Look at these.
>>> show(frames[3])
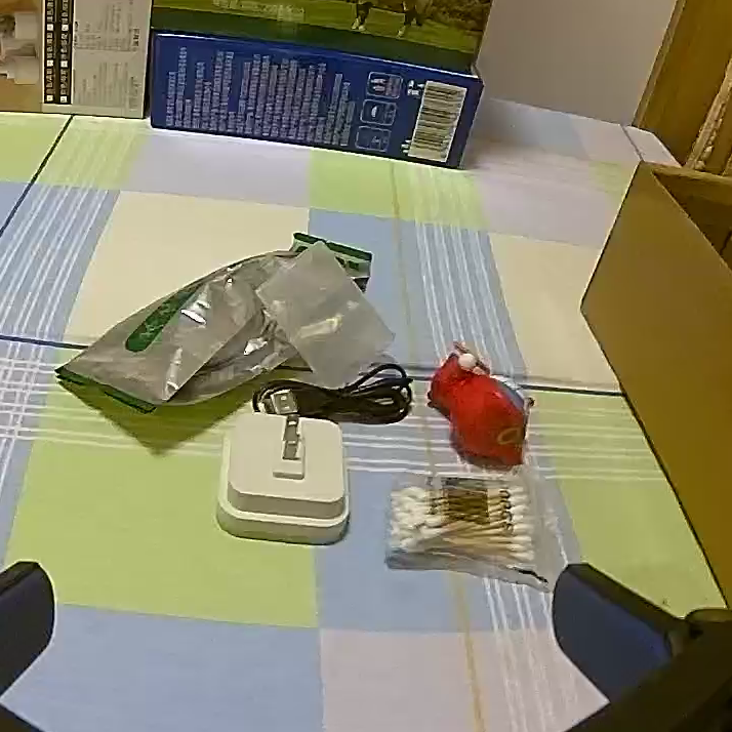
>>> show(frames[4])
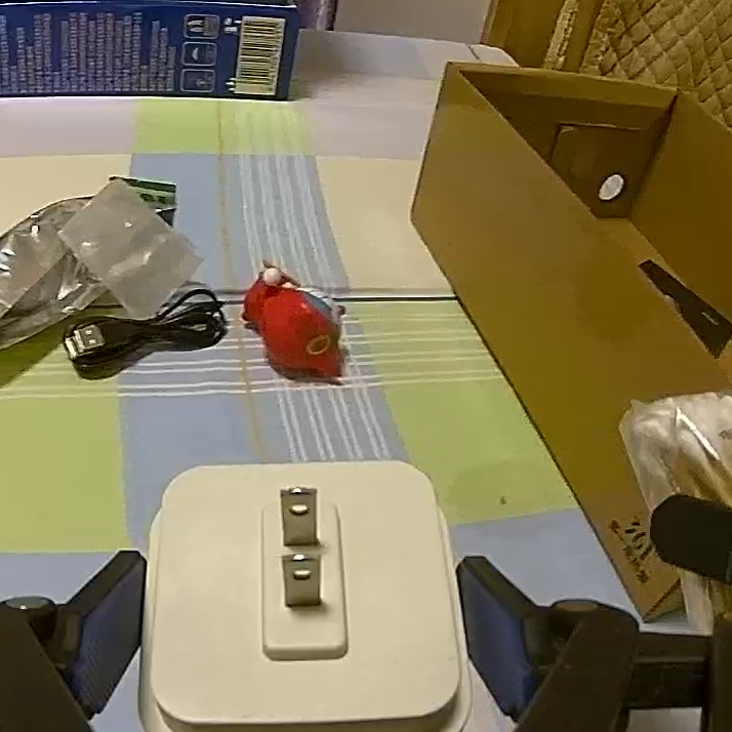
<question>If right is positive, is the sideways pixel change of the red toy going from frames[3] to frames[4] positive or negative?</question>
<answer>Negative.</answer>
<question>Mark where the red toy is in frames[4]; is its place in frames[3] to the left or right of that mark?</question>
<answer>Right.</answer>
